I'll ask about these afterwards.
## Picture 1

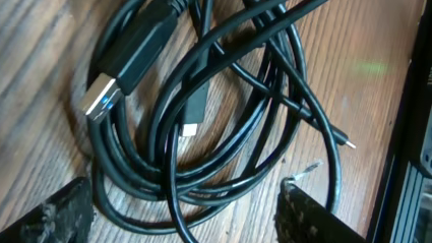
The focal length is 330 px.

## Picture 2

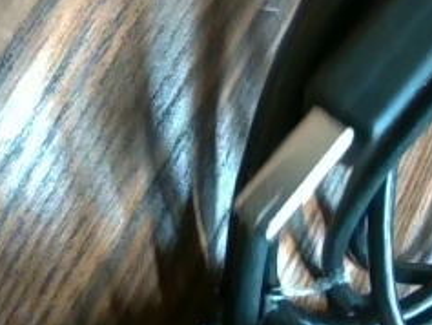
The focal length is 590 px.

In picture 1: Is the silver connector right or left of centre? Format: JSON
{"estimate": "left"}

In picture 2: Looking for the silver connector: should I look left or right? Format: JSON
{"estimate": "right"}

